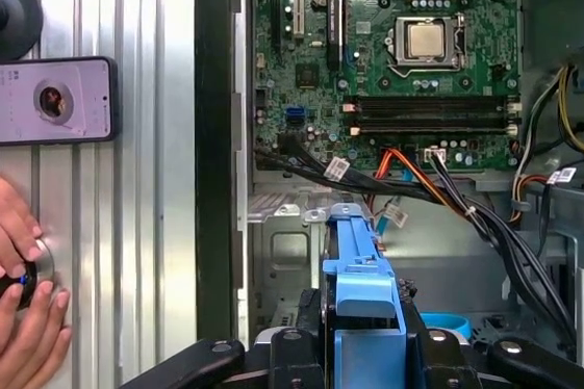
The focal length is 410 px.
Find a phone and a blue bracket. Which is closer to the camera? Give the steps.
Phone: at (56, 102), depth ≈ 38.0 cm
Blue bracket: at (371, 355), depth ≈ 11.8 cm
Depths: 11.8 < 38.0
Closer to the camera: blue bracket
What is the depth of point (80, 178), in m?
0.393
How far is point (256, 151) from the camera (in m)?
0.356
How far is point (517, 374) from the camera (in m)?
0.100
